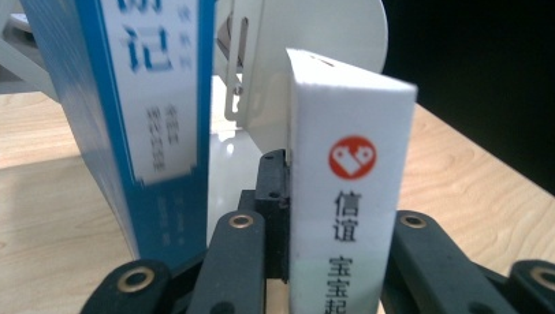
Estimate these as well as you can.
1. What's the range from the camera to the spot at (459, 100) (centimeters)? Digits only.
94.5
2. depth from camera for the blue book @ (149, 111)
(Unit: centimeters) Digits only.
7.7
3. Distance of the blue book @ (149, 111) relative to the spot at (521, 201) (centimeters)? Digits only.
38.9
